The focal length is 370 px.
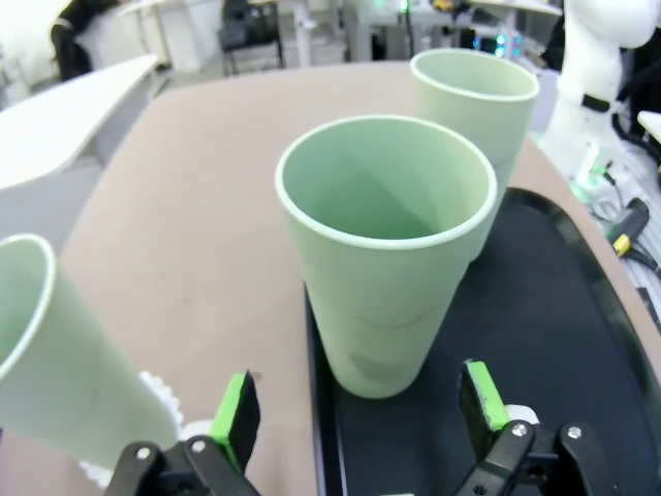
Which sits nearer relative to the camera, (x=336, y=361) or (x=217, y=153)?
(x=336, y=361)

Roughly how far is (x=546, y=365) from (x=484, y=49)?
8.882ft

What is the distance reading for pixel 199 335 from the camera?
0.282 meters

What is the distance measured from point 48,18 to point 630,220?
5.434m

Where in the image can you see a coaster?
(158,390)

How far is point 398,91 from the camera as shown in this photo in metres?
0.546

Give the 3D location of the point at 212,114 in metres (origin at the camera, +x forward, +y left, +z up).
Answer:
(0.539, 0.183, 0.218)

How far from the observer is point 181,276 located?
1.064ft

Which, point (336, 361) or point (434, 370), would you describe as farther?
point (434, 370)

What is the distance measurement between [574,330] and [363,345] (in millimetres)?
202

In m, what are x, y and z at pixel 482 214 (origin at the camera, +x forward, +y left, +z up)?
(0.123, -0.053, 0.014)

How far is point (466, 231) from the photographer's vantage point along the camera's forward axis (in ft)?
0.386

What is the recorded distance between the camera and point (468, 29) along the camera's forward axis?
1.645 m

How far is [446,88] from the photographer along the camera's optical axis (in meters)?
0.191

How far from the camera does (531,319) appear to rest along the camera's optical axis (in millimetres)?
269

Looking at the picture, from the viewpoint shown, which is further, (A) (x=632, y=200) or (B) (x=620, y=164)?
(B) (x=620, y=164)

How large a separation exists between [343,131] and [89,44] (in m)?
4.128

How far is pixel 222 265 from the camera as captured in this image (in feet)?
1.084
